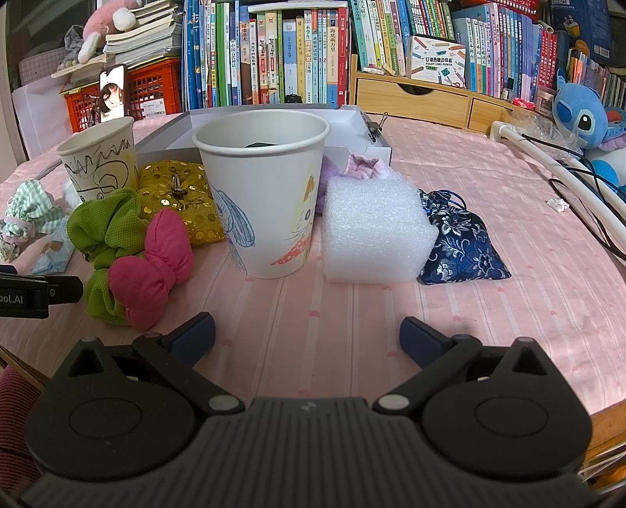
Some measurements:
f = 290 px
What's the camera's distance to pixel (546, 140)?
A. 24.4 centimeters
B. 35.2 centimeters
B. 35.2 centimeters

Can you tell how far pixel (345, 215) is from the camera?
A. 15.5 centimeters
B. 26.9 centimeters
A. 15.5 centimeters

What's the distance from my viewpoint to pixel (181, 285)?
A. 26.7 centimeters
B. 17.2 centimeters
B. 17.2 centimeters

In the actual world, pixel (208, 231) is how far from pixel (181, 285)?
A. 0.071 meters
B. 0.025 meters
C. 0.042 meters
C. 0.042 meters

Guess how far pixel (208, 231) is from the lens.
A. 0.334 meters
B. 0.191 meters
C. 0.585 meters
B. 0.191 meters

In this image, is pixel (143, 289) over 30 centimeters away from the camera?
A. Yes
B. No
B. No

